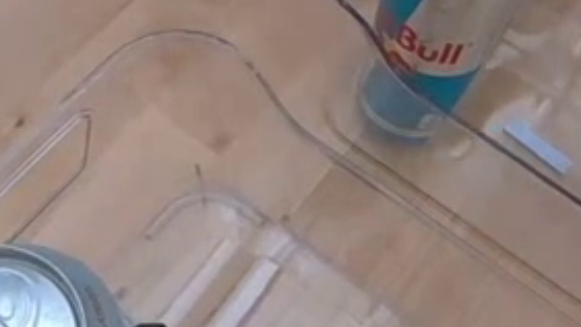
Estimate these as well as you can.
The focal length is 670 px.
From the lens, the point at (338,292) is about 0.31m away.
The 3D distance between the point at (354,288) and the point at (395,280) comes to 0.02m.
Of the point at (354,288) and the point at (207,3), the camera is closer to the point at (354,288).
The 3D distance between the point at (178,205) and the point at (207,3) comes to 0.12m.
